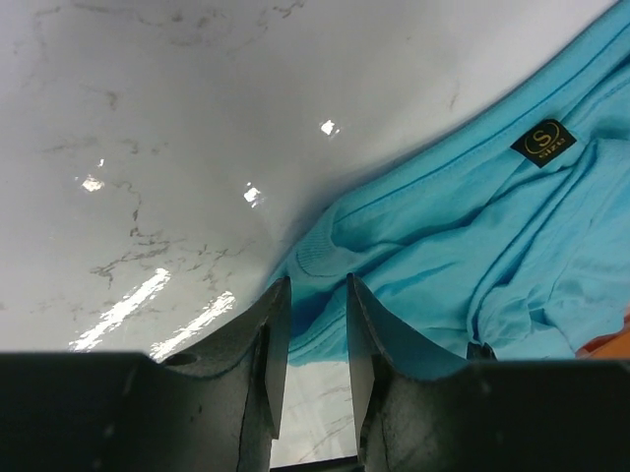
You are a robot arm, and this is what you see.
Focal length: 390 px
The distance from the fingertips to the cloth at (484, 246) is 9.4 centimeters.
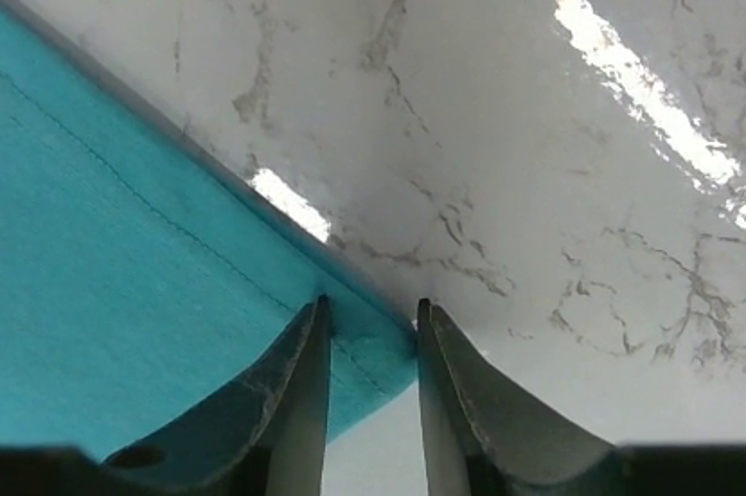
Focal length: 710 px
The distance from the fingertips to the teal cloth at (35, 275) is 7.8 centimeters.
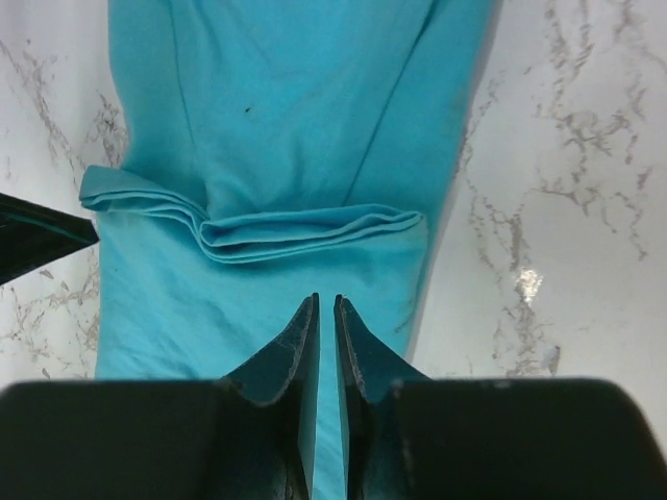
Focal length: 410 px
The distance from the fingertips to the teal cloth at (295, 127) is 10.4 centimeters.
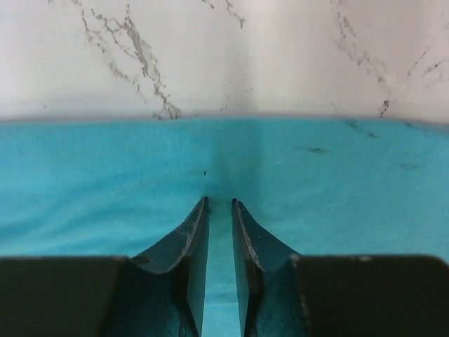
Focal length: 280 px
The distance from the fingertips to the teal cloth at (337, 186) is 6.6 centimeters.
